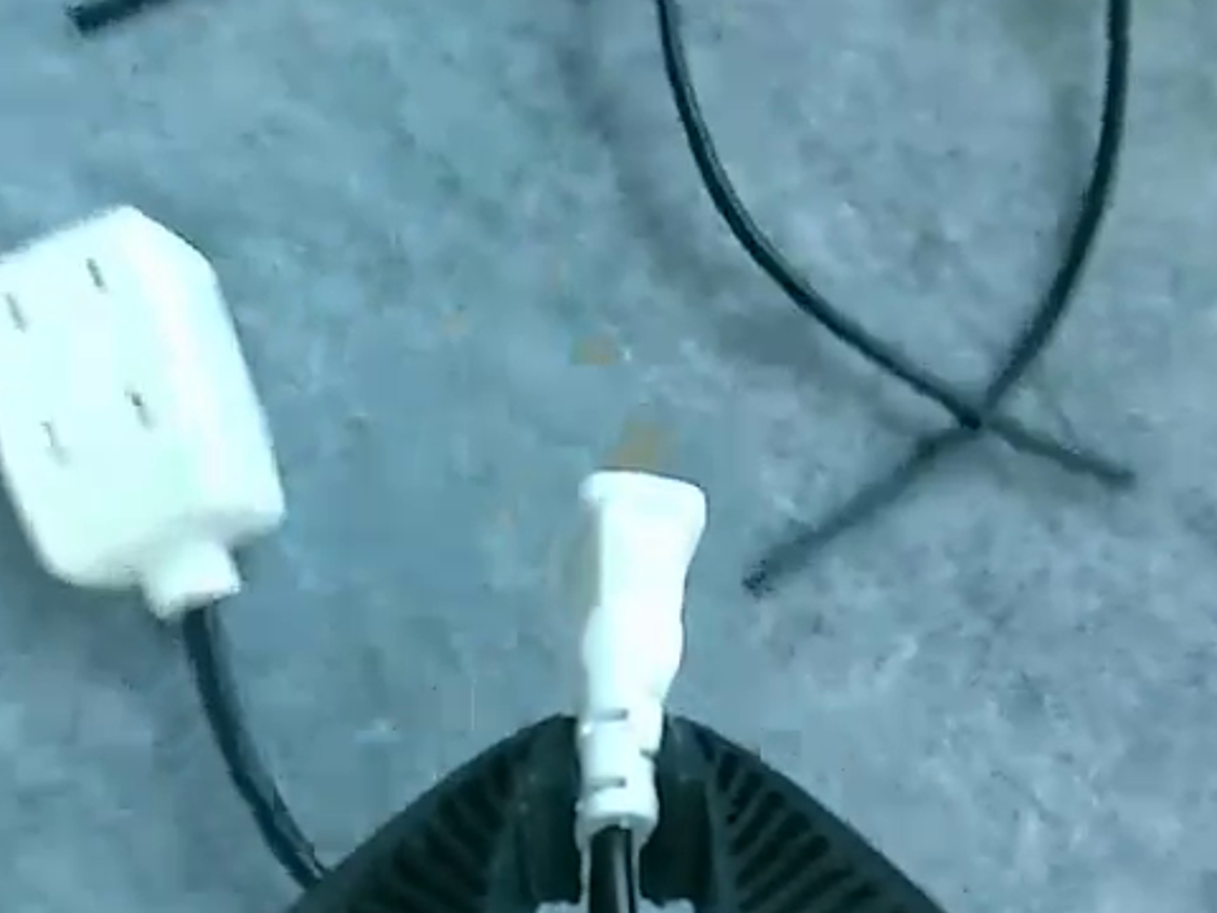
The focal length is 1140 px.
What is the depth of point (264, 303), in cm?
17.7
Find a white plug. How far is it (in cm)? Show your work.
Pixel: (102, 348)
Endpoints: (61, 230), (186, 607)
Size in pixels = sqrt((186 - 61)^2 + (607 - 230)^2) = 397 px
Physical size ≈ 5.5 cm
Distance = focal length * physical size / size in pixels = 1140 * 5.5 / 397 = 15.8 cm
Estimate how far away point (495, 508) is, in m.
0.174
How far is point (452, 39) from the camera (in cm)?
18.8
